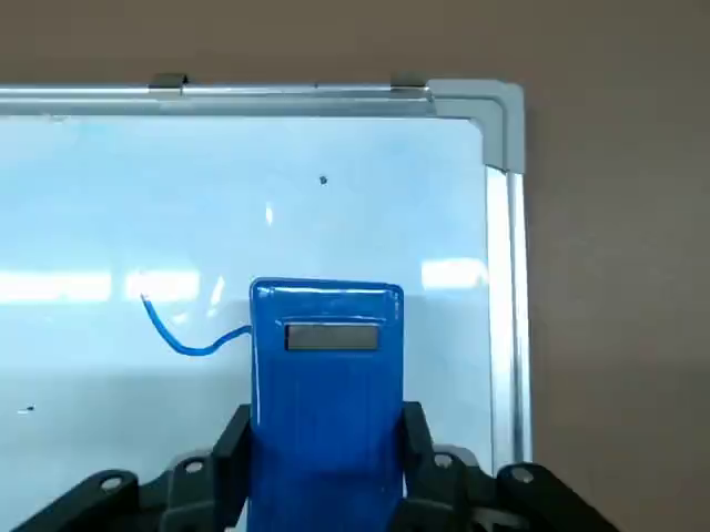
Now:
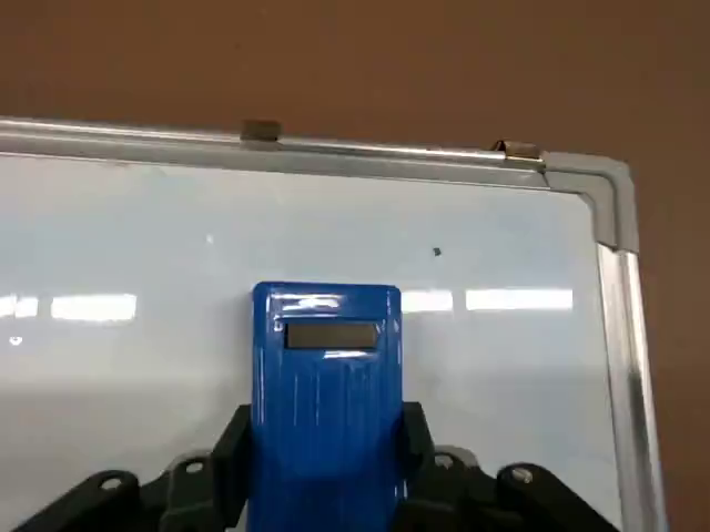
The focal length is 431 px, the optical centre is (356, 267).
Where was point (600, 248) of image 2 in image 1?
[489, 172]
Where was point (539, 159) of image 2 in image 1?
[426, 87]
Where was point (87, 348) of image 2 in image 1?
[29, 271]
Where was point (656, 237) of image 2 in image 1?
[561, 160]
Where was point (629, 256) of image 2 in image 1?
[515, 177]
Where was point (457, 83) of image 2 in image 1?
[361, 22]
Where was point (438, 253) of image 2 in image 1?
[324, 181]
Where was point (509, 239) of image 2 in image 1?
[396, 167]
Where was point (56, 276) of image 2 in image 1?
[4, 214]
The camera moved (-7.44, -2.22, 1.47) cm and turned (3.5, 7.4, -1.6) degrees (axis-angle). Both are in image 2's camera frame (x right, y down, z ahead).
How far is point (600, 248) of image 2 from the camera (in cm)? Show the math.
In image 1: (489, 172)
Lens distortion: small
Corrected for the turn = (489, 172) rotated by (-3.5, -7.4, 1.6) degrees = (431, 205)
Shift in x = 431 − 600 = -169 px
Pixels from centre = 431 − 356 = 75 px
Depth = (focal length × move right − pixels from centre × move ahead) ÷ shift = (431 × (-7.44) − 75 × 1.47) ÷ (-169) = (-3206.64 − 110.25) ÷ (-169) = -3316.89 ÷ (-169) = 19.6 cm
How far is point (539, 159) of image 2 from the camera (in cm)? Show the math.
In image 1: (426, 87)
Lens distortion: small
Corrected for the turn = (426, 87) rotated by (-3.5, -7.4, 1.6) degrees = (373, 120)
Shift in x = 373 − 539 = -166 px
Pixels from centre = 373 − 356 = 17 px
Depth = (focal length × move right − pixels from centre × move ahead) ÷ shift = (431 × (-7.44) − 17 × 1.47) ÷ (-166) = (-3206.64 − 24.99) ÷ (-166) = -3231.63 ÷ (-166) = 19.5 cm
